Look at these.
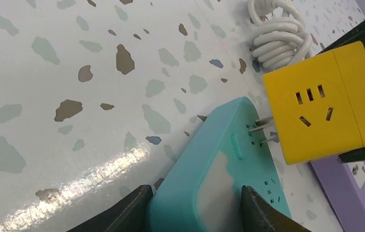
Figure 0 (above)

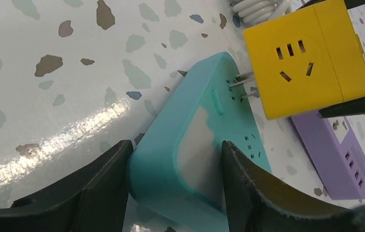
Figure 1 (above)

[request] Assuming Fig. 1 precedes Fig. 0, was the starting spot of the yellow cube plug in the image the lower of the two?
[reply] No.
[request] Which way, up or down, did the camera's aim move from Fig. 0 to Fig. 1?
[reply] Down.
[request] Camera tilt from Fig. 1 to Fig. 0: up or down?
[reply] Up.
